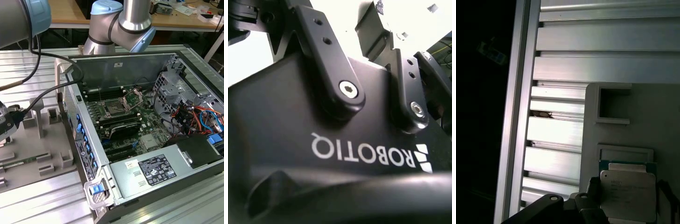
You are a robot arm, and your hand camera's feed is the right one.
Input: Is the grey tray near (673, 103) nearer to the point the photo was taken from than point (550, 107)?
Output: yes
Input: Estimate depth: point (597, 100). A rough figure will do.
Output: 20 centimeters
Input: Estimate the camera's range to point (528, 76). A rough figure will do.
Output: 23 centimeters
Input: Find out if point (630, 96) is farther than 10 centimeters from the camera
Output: yes
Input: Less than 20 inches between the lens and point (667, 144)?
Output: yes
